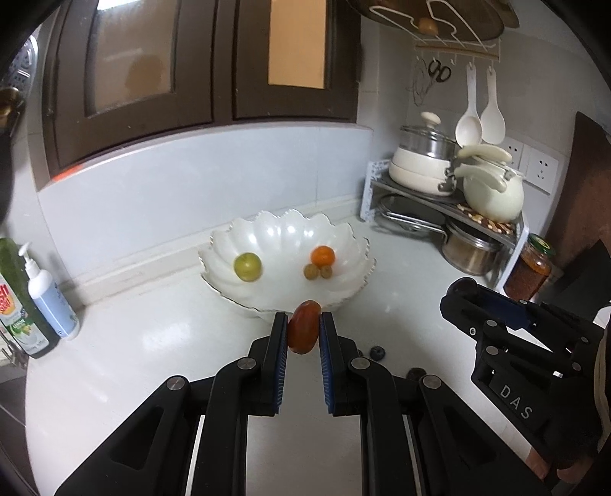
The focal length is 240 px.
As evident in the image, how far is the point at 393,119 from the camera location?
0.563m

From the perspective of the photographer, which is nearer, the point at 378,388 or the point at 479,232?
the point at 378,388

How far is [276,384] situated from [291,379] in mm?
220

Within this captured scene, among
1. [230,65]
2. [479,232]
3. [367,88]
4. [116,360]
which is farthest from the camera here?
[367,88]

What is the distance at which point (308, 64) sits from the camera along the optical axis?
0.429 m

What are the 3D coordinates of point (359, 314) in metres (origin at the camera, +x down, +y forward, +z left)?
(0.088, 0.356, -0.089)

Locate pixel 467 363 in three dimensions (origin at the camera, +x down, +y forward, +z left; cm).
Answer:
(15.9, 26.6, -25.1)

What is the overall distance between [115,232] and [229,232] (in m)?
0.227

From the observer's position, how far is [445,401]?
2.12 inches

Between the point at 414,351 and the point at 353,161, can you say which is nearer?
the point at 414,351

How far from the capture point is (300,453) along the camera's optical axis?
186 millimetres

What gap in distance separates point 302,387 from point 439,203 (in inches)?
17.61

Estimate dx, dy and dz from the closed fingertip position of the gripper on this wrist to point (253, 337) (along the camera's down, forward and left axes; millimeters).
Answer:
(77, 185, 69)

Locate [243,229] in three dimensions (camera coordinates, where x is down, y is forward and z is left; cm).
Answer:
(-6.0, 45.6, 11.7)

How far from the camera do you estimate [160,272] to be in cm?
40.4

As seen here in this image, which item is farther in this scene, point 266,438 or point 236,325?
point 236,325

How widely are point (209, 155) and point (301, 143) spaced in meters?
0.199

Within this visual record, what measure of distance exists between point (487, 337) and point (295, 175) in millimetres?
479

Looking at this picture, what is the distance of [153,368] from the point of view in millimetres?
252

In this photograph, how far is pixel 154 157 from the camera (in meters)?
0.309

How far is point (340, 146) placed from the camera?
1.705 feet

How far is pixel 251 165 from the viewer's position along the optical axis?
42.7 cm

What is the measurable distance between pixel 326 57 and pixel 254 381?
2.218 ft

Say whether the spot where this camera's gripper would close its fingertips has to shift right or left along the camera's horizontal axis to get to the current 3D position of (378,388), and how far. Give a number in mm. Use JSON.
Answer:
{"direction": "right", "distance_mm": 25}

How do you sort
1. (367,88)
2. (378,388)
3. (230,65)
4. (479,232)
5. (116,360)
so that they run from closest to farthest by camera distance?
(378,388) < (116,360) < (230,65) < (479,232) < (367,88)

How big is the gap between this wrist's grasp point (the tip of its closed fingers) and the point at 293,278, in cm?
28.4

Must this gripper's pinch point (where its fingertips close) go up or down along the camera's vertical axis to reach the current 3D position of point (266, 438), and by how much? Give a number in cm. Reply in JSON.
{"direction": "down", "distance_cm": 16.2}
